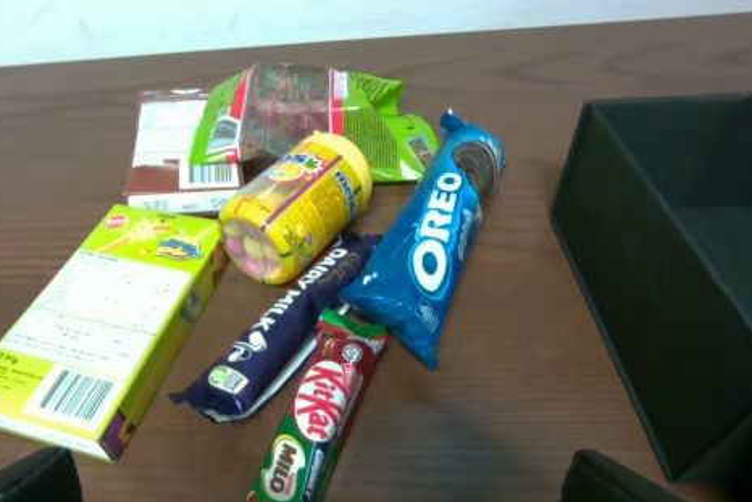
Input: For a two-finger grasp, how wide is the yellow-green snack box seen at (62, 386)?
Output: 0.079 metres.
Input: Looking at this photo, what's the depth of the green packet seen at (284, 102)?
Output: 0.395 metres.
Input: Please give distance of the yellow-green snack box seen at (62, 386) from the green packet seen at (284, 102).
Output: 0.260 metres.
